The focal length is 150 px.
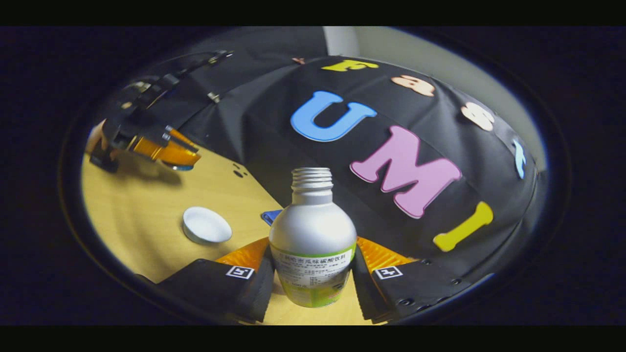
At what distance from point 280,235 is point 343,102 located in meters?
0.585

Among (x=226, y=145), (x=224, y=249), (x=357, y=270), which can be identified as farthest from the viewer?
(x=226, y=145)

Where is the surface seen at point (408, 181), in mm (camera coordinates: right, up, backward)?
(334, 26, -437)

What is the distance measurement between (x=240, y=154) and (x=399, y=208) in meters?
0.745

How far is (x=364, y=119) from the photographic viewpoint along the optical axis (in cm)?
46.7

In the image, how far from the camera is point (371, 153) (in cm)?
47.9

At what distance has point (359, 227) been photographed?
1.687 ft

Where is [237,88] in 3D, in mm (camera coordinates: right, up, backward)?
(-382, 570, -484)

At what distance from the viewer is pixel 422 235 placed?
1.391ft

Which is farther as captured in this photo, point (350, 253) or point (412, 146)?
point (412, 146)

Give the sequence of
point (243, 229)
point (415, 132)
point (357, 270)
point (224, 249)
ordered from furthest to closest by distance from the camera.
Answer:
point (415, 132) > point (243, 229) > point (224, 249) > point (357, 270)

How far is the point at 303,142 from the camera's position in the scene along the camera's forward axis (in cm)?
55.9

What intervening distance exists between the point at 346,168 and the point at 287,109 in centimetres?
38.4

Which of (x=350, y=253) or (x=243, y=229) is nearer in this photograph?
(x=350, y=253)

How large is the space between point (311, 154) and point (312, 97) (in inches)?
11.41

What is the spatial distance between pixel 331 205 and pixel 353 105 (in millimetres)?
542

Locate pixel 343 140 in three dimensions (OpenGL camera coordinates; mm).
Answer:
(108, 194, -506)

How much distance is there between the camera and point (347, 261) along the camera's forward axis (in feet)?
0.320

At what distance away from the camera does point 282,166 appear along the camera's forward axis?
1.982 feet

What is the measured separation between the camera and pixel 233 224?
0.275 meters

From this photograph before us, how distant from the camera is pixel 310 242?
0.089m

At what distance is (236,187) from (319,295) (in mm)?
440

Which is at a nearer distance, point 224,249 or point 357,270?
point 357,270
